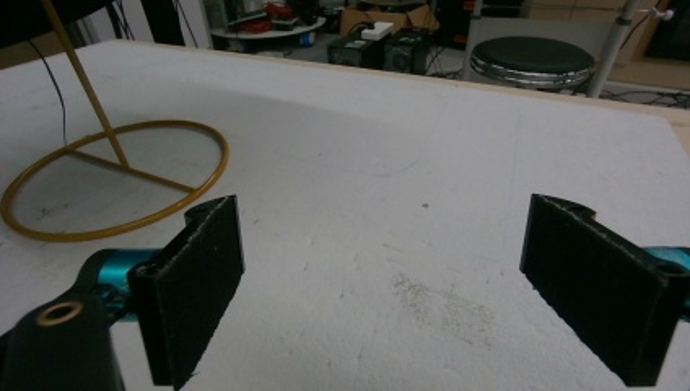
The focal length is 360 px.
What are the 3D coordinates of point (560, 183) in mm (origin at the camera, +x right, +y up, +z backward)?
(156, 8, -254)

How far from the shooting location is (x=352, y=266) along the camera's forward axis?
19.9 centimetres

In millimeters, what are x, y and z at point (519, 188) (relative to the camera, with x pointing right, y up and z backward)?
(125, 5, -250)

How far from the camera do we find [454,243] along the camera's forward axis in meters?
0.210

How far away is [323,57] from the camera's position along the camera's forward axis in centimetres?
215.0

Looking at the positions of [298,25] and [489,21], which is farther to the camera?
[298,25]

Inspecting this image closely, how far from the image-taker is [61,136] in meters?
0.335

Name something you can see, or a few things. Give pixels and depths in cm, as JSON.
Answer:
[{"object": "desk", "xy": [391, 163], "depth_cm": 28.0}]

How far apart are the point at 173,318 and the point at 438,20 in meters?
2.911

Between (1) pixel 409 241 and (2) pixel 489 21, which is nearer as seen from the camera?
(1) pixel 409 241

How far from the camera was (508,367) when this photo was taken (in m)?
0.151

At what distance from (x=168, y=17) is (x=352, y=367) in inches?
58.61

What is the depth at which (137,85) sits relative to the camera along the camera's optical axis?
433mm

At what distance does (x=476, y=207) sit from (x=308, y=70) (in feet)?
1.018

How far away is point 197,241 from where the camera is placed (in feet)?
0.246

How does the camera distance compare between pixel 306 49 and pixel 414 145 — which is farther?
pixel 306 49

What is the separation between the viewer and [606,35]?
145.0 centimetres

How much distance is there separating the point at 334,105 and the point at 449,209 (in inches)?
7.42
